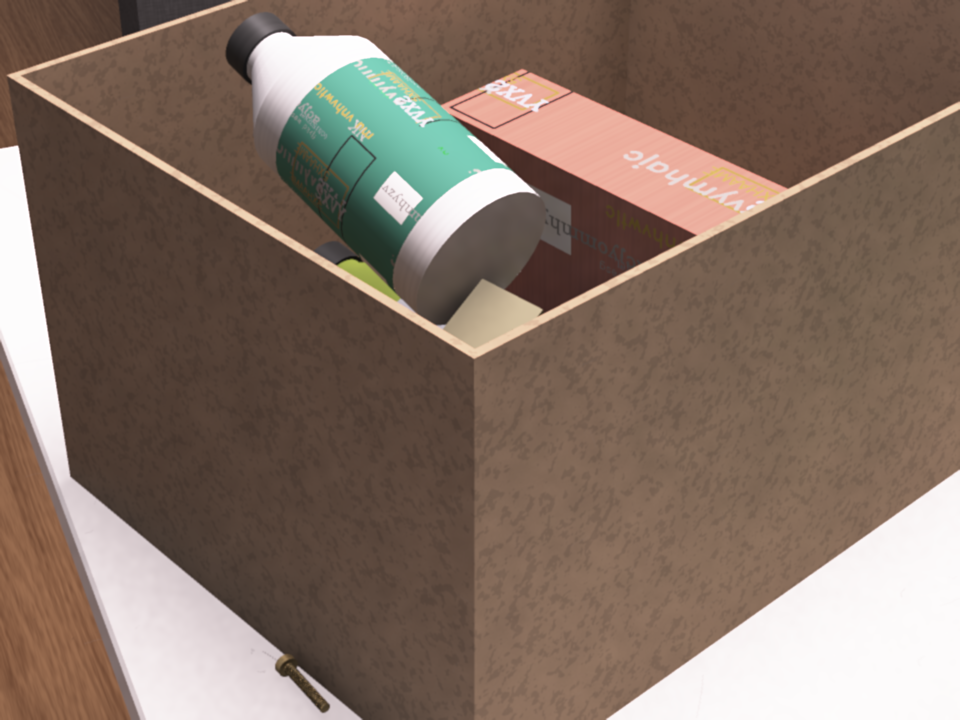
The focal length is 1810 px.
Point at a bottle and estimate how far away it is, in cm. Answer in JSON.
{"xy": [385, 165], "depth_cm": 72.1}
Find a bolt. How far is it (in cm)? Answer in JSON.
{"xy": [291, 670], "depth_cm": 78.4}
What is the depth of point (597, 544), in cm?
70.6
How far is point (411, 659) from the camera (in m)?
0.716
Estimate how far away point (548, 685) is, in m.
0.725
